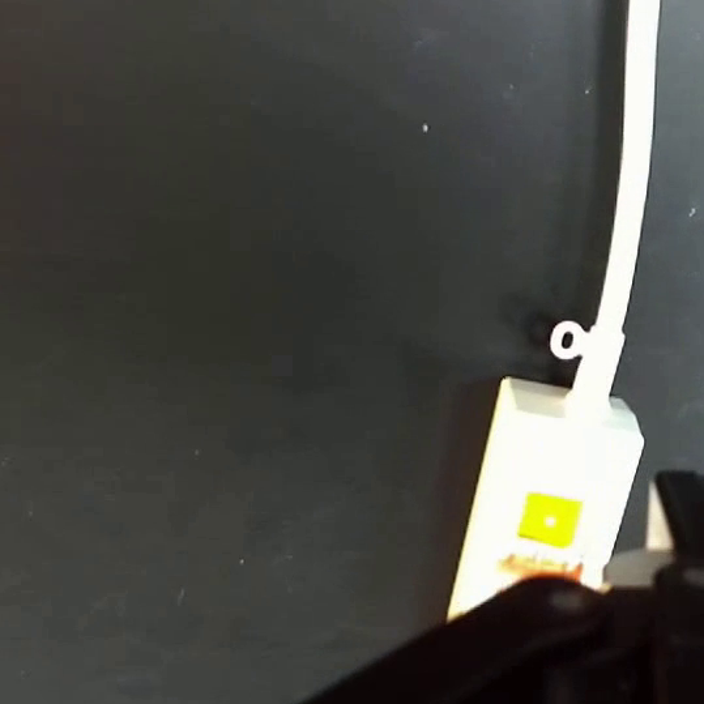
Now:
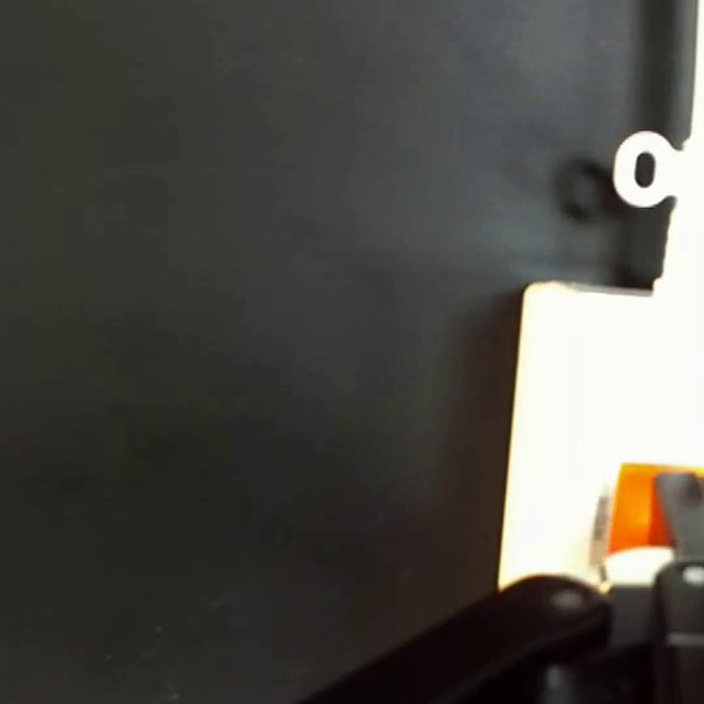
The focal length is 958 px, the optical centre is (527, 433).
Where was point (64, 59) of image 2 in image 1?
[275, 239]
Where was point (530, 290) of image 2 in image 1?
[505, 381]
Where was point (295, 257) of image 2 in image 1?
[379, 348]
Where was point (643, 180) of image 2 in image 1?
[565, 345]
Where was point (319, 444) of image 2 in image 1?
[379, 443]
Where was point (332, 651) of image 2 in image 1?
[372, 549]
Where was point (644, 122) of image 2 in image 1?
[580, 299]
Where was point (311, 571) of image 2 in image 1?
[367, 507]
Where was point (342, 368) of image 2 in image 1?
[397, 407]
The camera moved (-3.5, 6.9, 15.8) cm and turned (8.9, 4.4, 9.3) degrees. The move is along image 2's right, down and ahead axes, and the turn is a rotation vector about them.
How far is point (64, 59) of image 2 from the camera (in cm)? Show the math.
In image 1: (275, 239)
Lens distortion: small
Without the rotation = (275, 239) rotated by (-8.9, -4.4, -9.3) degrees = (183, 436)
Disparity in y = 436 − 59 = 377 px
Pixels from centre = 436 − 433 = 3 px
Depth = (focal length × move down − pixels from centre × move ahead) ÷ disparity = (958 × 6.9 − 3 × 15.8) ÷ 377 = (6610.2 − 47.4) ÷ 377 = 6562.8 ÷ 377 = 17.4 cm
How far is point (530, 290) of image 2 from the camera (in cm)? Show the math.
In image 1: (505, 381)
Lens distortion: small
Without the rotation = (505, 381) rotated by (-8.9, -4.4, -9.3) degrees = (435, 540)
Disparity in y = 540 − 290 = 250 px
Pixels from centre = 540 − 433 = 107 px
Depth = (focal length × move down − pixels from centre × move ahead) ÷ disparity = (958 × 6.9 − 107 × 15.8) ÷ 250 = (6610.2 − 1690.6) ÷ 250 = 4919.6 ÷ 250 = 19.7 cm
